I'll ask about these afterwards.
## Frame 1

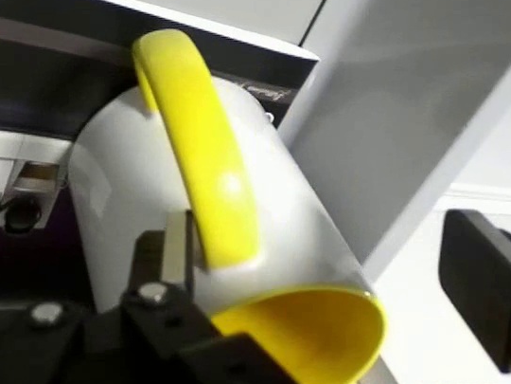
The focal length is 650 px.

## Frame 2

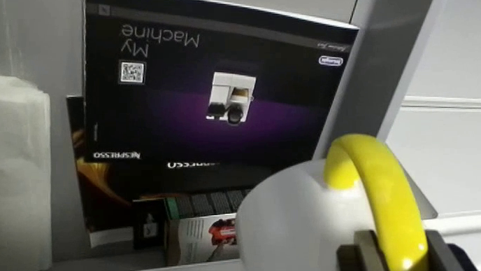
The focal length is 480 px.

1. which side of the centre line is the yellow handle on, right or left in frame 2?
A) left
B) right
B
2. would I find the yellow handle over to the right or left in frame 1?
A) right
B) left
B
